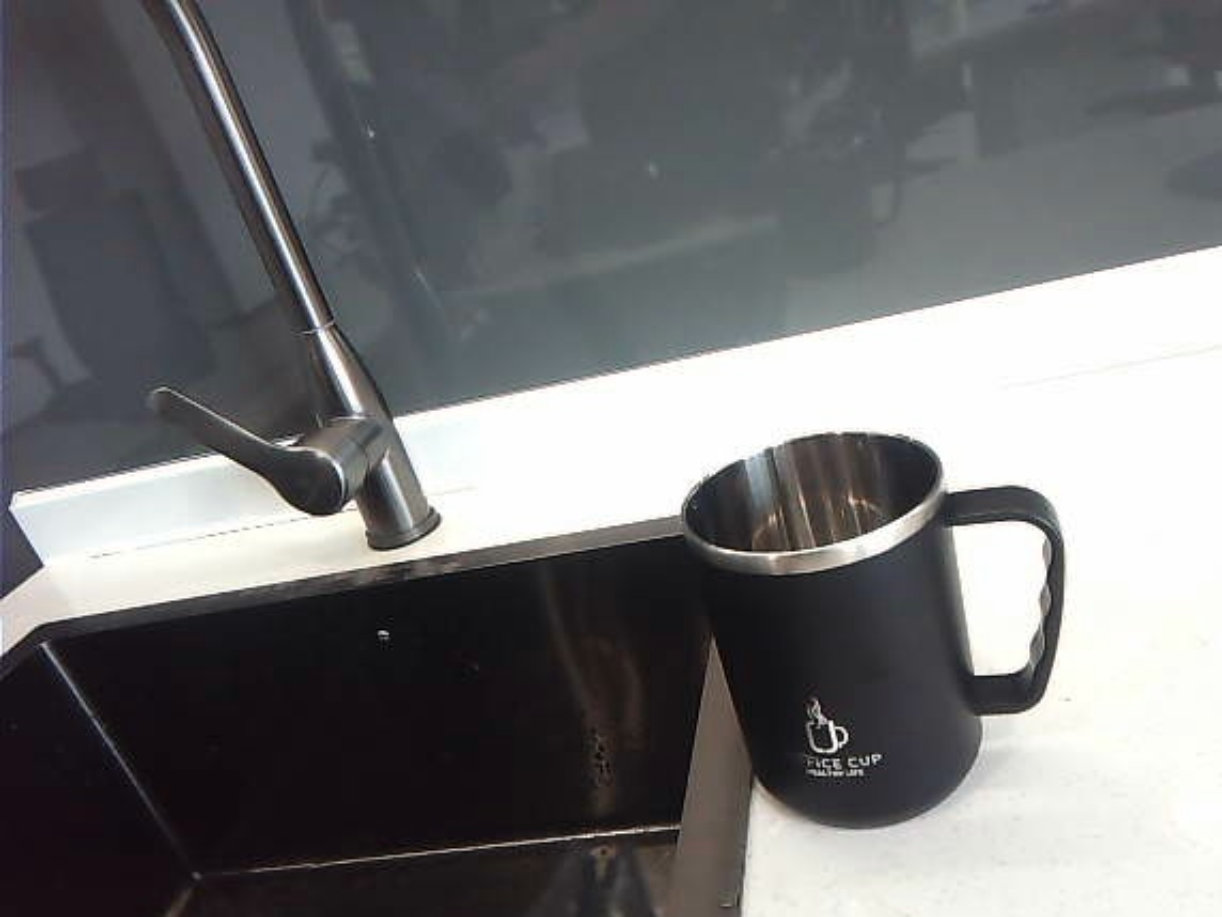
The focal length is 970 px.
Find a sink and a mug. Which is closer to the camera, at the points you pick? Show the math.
Sink: pixel (366, 729), depth ≈ 60.3 cm
Mug: pixel (853, 625), depth ≈ 27.9 cm
Compare the depths: 27.9 < 60.3
Closer: mug
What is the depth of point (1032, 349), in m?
0.589
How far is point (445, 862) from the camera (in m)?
0.635
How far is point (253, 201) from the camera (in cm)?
54.0
